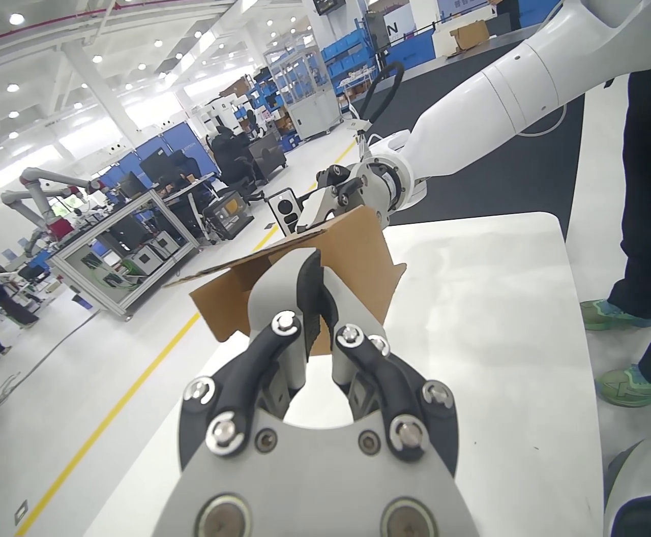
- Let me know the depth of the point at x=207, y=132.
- Roughly 402.3 centimetres.
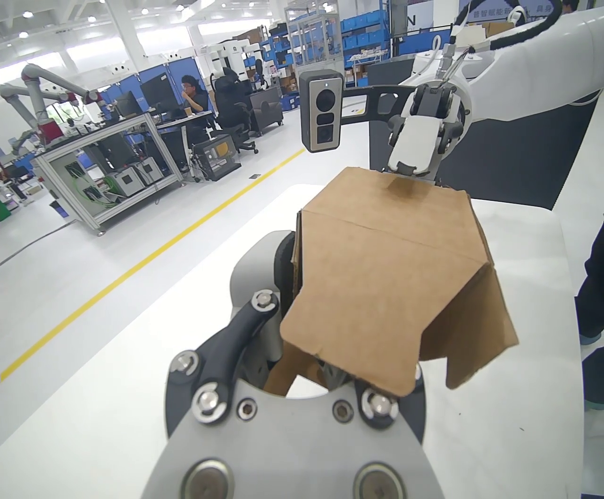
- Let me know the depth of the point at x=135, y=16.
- Roughly 443.3 centimetres.
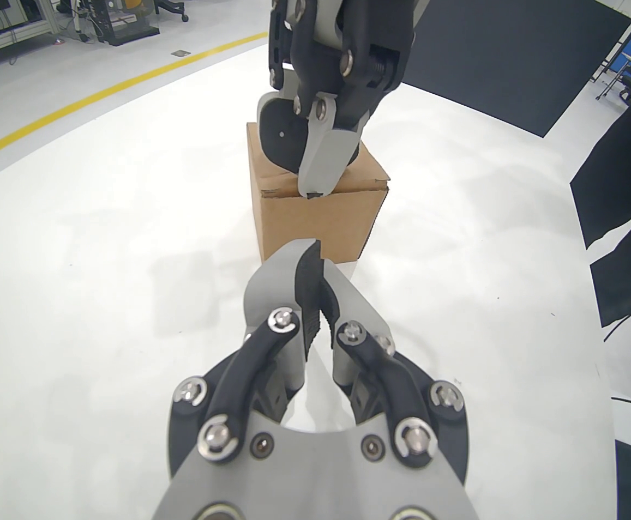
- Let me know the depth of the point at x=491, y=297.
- Roughly 22.6 centimetres.
